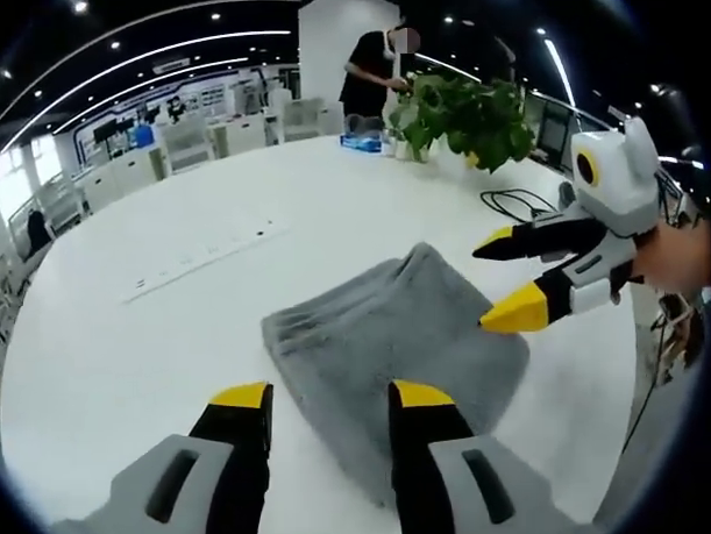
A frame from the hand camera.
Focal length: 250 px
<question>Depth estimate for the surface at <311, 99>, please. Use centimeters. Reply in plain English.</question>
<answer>The range from the camera to the surface at <311, 99> is 207.3 cm.</answer>
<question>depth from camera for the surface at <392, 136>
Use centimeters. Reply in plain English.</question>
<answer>Along the camera's viewing axis, the surface at <392, 136> is 64.2 cm out.</answer>
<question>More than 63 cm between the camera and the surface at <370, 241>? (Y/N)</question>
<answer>N</answer>
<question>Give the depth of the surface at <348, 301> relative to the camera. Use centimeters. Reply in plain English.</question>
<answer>The camera is separated from the surface at <348, 301> by 21.6 cm.</answer>
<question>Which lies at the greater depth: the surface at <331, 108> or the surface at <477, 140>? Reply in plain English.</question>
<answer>When the surface at <331, 108> and the surface at <477, 140> are compared by camera distance, the farther is the surface at <331, 108>.</answer>
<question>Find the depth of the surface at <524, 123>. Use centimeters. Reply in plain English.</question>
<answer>The surface at <524, 123> lies at roughly 42.1 cm from the camera.</answer>
